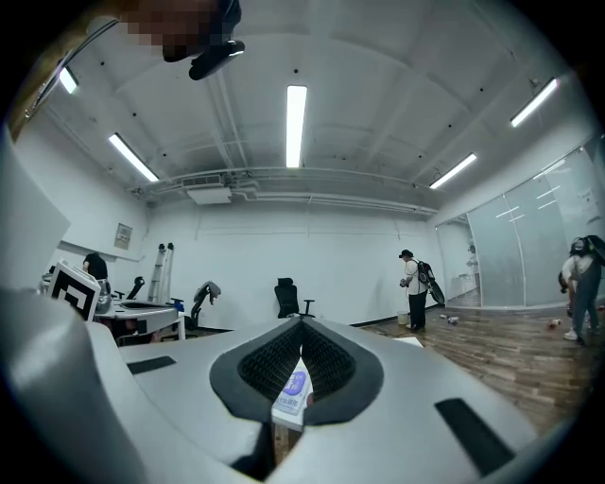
From the lens, the spot at (x=324, y=141) is about 2.38 m away.
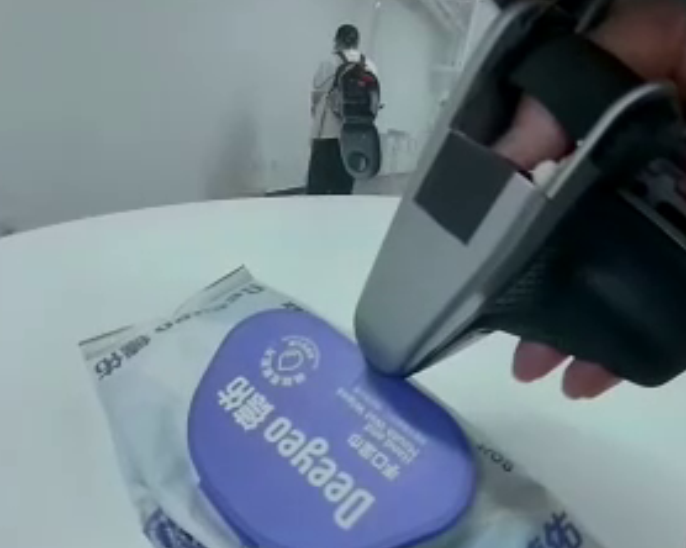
From the lens, the spot at (x=418, y=141) is about 4.30 m away.
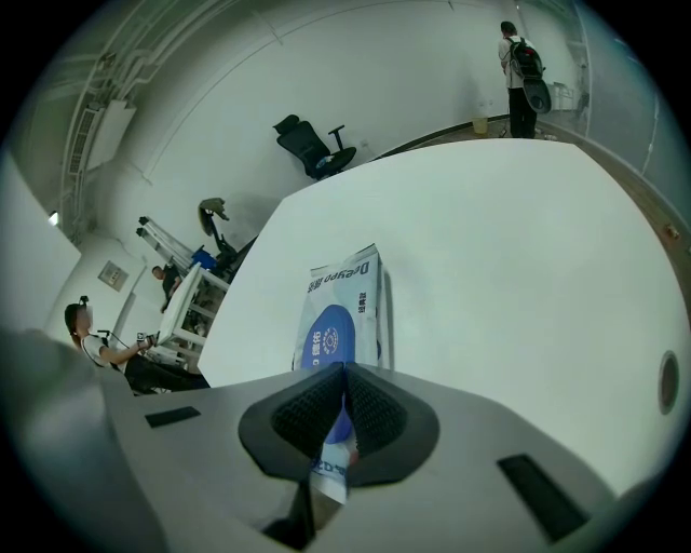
From the lens, the wet wipes pack at pixel (x=355, y=280) is about 0.17 m away.
